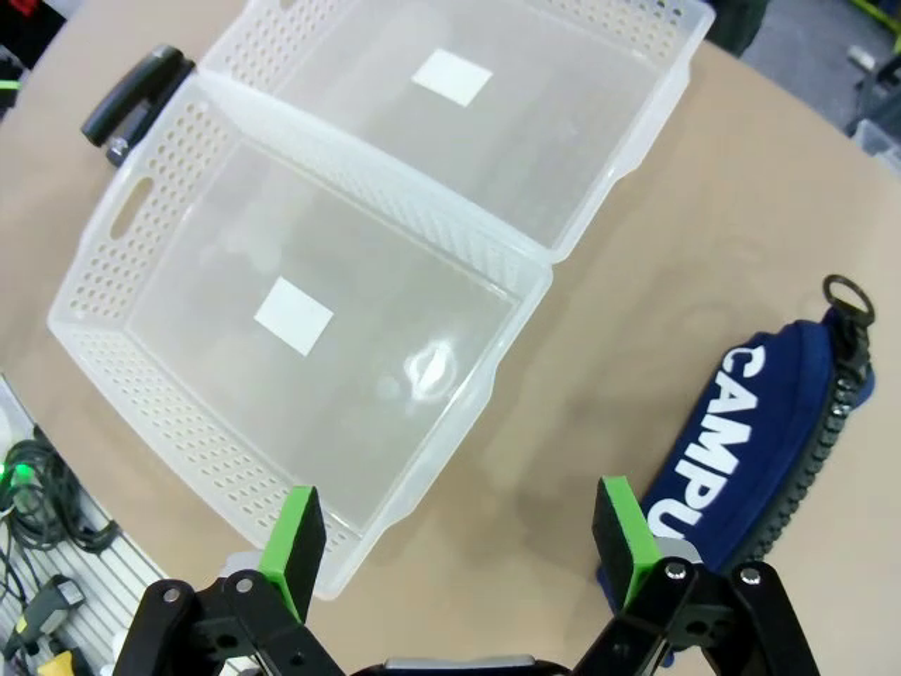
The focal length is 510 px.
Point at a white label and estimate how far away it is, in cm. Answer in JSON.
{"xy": [289, 313], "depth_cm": 34.0}
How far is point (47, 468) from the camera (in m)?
0.491
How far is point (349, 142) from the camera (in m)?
0.268
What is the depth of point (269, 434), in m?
0.335
